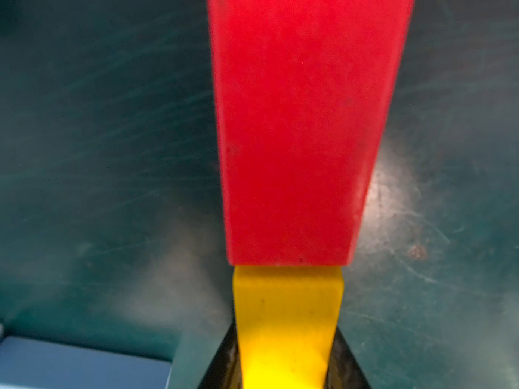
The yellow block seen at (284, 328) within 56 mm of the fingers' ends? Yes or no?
Yes.
